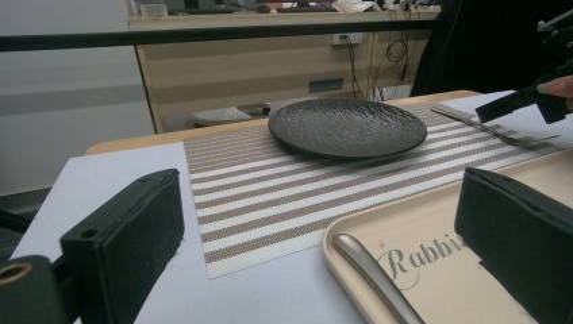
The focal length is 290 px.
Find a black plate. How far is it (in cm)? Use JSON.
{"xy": [341, 127], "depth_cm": 41.7}
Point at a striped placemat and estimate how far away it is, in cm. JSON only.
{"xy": [273, 192], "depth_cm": 29.2}
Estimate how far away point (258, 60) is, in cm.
142.7
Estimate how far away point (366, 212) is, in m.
0.24
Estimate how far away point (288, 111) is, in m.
0.44
